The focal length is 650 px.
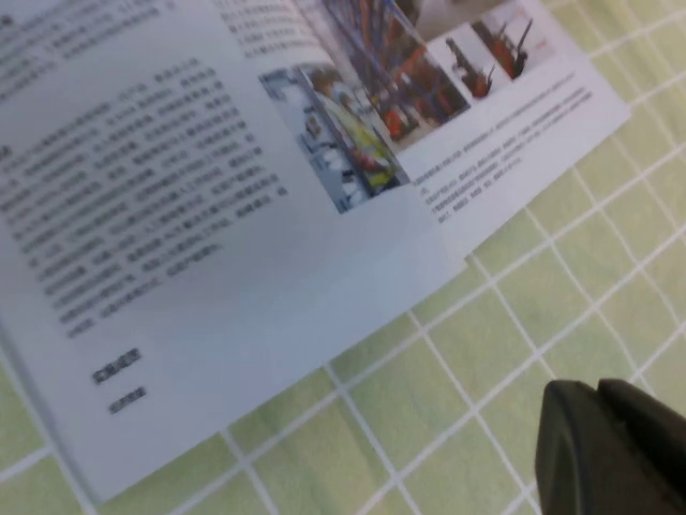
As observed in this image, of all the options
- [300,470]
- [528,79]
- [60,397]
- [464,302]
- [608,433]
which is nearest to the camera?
[608,433]

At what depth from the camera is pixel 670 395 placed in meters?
0.346

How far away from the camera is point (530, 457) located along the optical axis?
0.972 ft

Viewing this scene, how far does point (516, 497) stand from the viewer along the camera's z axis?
0.286 m

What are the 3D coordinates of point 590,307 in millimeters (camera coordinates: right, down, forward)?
(134, 22, 349)

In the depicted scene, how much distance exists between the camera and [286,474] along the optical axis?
0.818 feet

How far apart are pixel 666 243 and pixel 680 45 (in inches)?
7.13

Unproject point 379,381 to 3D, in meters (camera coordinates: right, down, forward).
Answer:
(0.018, 0.050, 0.282)

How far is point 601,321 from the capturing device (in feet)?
1.143

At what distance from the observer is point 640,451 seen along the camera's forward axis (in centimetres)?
8.8

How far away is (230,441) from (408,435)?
0.077 m

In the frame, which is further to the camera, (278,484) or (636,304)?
(636,304)

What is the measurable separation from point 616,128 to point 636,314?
0.410ft

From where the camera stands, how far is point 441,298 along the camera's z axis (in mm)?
312

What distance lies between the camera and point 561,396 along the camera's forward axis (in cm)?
10.6

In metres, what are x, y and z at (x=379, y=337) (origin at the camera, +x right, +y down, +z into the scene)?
(0.018, 0.032, 0.290)

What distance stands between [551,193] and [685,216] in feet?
0.344

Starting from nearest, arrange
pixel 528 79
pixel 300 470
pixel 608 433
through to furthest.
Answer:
1. pixel 608 433
2. pixel 300 470
3. pixel 528 79

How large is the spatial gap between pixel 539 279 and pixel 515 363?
53 mm

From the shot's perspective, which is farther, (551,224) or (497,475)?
(551,224)

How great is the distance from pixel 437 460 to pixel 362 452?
1.39 inches

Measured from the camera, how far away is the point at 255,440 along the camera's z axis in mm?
249

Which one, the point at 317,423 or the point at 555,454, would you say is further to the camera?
the point at 317,423
